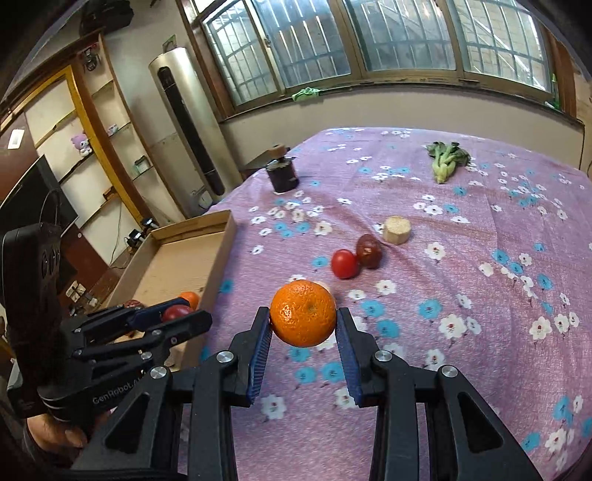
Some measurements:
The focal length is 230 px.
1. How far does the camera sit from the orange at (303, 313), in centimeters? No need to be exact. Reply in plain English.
The distance between the lens and the orange at (303, 313) is 11 centimeters.
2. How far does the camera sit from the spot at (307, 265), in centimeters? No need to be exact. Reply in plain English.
The distance between the lens and the spot at (307, 265) is 28 centimeters.
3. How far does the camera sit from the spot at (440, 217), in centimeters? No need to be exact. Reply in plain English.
The distance between the lens and the spot at (440, 217) is 27 centimeters.
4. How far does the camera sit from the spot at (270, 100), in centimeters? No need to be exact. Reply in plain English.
The distance between the lens and the spot at (270, 100) is 151 centimeters.
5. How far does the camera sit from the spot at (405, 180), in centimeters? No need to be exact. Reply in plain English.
The distance between the lens and the spot at (405, 180) is 35 centimeters.
